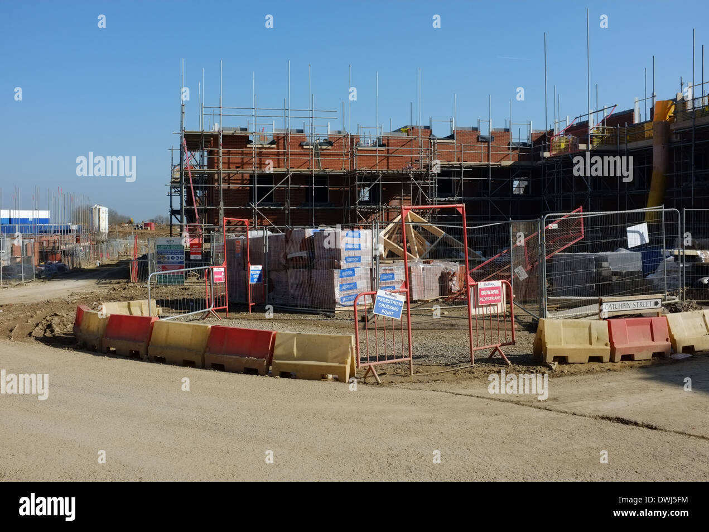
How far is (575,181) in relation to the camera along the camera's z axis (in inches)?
1345

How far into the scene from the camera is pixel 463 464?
6.08m

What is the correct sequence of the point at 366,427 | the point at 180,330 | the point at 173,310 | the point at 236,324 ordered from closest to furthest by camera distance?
1. the point at 366,427
2. the point at 180,330
3. the point at 236,324
4. the point at 173,310

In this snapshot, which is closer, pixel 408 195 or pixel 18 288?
pixel 18 288

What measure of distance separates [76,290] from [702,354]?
2385cm

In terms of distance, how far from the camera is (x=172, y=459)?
246 inches

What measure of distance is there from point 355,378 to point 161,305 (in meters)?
11.7

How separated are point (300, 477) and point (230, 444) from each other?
4.28 ft

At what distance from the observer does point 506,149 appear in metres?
36.9

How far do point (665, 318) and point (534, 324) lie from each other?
3773mm

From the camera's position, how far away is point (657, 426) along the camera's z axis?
7262 millimetres

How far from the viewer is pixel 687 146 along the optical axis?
27.7 metres

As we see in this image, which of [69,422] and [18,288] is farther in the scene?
[18,288]

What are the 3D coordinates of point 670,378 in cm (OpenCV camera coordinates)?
(491, 175, 981)

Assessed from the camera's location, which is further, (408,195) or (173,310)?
(408,195)

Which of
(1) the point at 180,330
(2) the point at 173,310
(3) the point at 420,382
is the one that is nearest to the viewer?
(3) the point at 420,382

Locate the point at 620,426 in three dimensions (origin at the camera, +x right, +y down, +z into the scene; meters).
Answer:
(3.08, 1.85, 7.31)

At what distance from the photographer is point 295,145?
33.8 metres

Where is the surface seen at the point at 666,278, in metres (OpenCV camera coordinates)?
(7.39, 0.30, 14.99)

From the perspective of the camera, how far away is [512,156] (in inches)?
1440

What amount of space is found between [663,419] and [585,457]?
77.5 inches

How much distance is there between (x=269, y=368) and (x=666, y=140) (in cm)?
2471

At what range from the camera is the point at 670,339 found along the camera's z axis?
1146 cm
